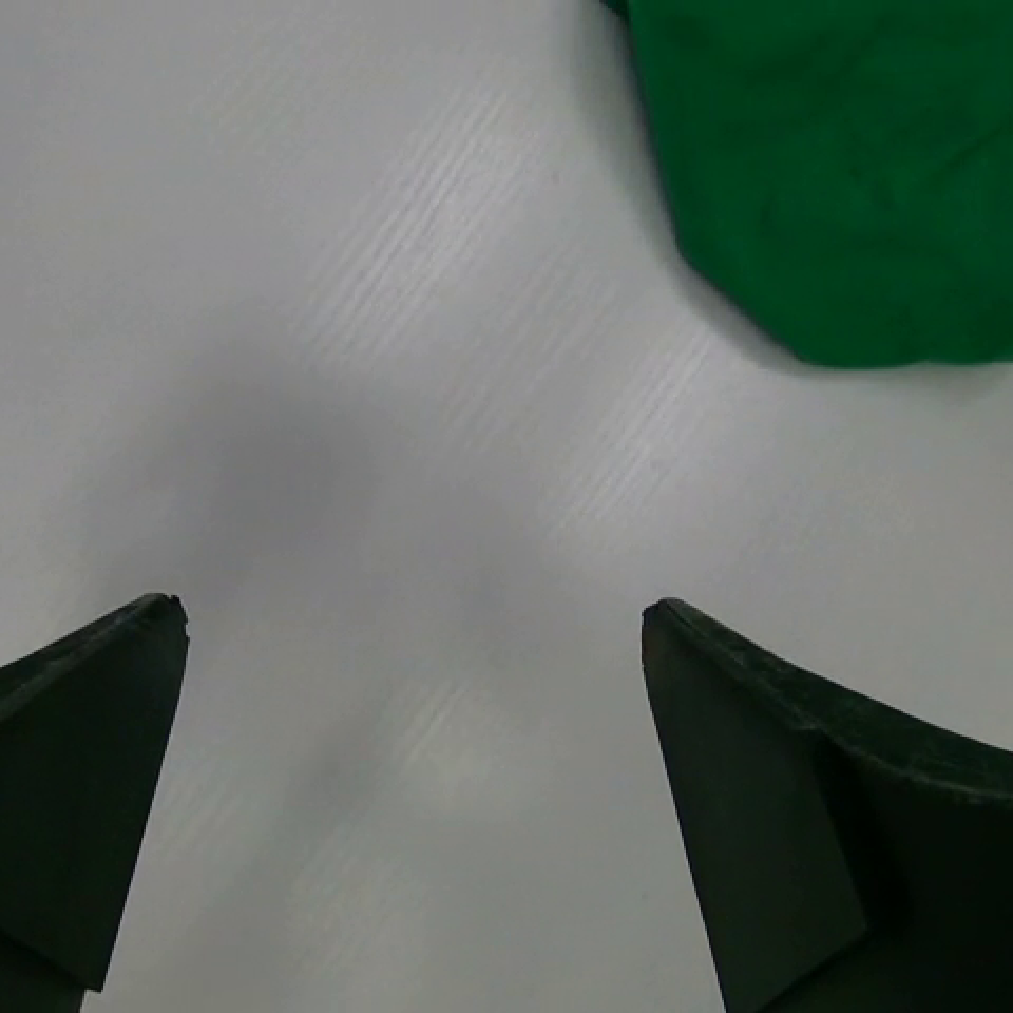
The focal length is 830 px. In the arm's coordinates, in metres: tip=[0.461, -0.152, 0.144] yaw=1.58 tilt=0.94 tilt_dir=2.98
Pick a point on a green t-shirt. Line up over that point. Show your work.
Green t-shirt: at (862, 169)
Where the gripper would land: (340, 581)
Error right in the picture ≈ 0.181 m
Error up in the picture ≈ 0.144 m
Picture right, in the arm's axes = (cos(yaw), sin(yaw)) = (cos(1.58), sin(1.58)) = (-0.009, 1.000)
Picture up, in the arm's axes = (-sin(yaw), cos(yaw)) = (-1.000, -0.009)
Move = error right * picture right + error up * picture up = 0.181 * (-0.009, 1.000) + 0.144 * (-1.000, -0.009) = (-0.146, 0.180) m
New position = tip + move = (0.461, -0.152) + (-0.146, 0.180) = (0.315, 0.028) m
Length of the move = sqrt((-0.146)^2 + 0.180^2) = 0.232 m
Lined up before the move (within 0.02 m)? 0.232 >= 0.02, so no
